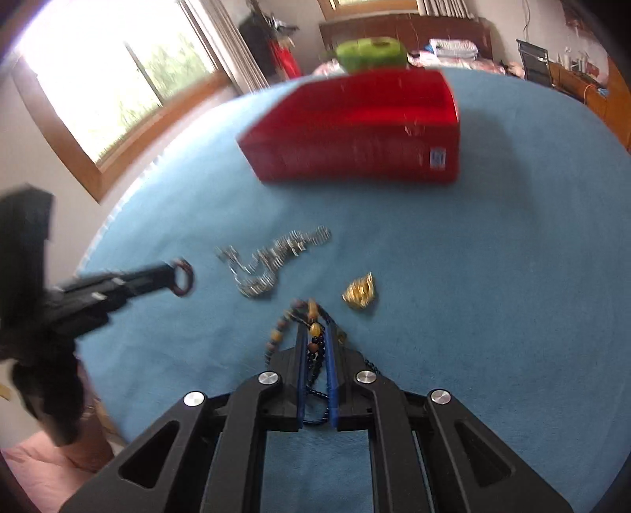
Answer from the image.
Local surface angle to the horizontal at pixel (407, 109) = 3°
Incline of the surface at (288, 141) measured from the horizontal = 88°
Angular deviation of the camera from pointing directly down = 39°
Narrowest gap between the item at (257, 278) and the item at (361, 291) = 51 mm
